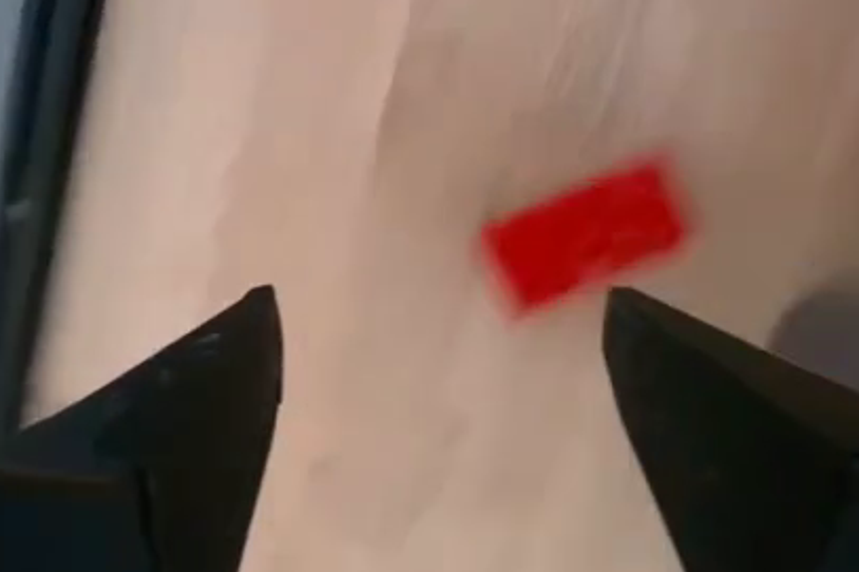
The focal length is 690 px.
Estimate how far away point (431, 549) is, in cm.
25.6
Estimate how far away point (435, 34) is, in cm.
23.1
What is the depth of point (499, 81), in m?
0.230
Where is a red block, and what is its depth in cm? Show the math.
Location: (579, 237)
Edge pixels: (501, 272), (672, 198)
Size in pixels = sqrt((672 - 501)^2 + (272 - 198)^2) = 186 px
Physical size: about 5.6 cm
Distance from the camera = focal length * physical size / size in pixels = 690 * 5.6 / 186 = 20.8 cm
